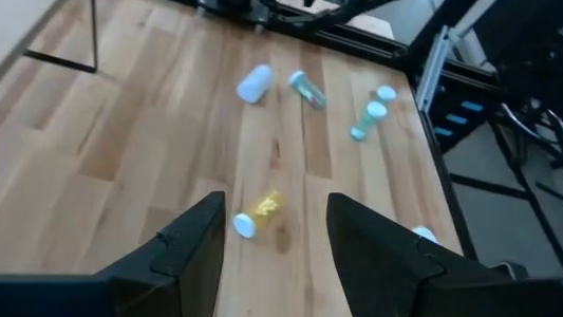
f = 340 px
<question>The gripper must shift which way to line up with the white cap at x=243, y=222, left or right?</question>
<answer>left</answer>
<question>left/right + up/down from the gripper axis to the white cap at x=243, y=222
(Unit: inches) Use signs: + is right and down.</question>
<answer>(-0.8, 5.6)</answer>
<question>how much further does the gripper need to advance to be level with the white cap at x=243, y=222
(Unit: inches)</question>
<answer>8.6</answer>
